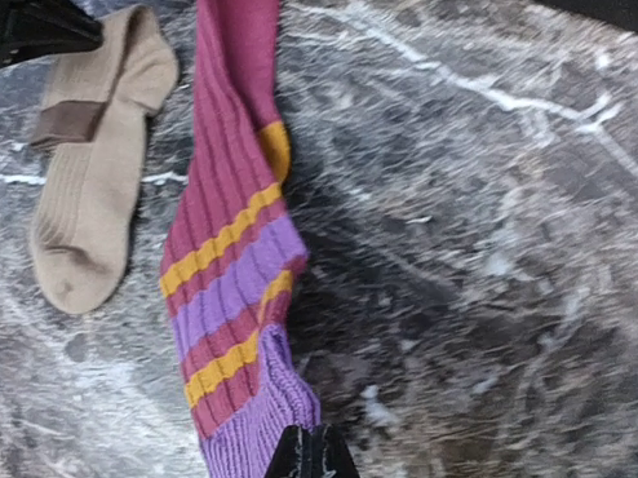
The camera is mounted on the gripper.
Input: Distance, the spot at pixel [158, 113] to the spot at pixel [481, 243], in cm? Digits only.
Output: 19
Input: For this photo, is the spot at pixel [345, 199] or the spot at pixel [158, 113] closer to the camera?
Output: spot at pixel [345, 199]
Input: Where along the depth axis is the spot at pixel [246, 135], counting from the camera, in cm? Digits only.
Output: 20
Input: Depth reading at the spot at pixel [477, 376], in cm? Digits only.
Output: 17
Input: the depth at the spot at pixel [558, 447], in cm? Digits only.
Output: 15
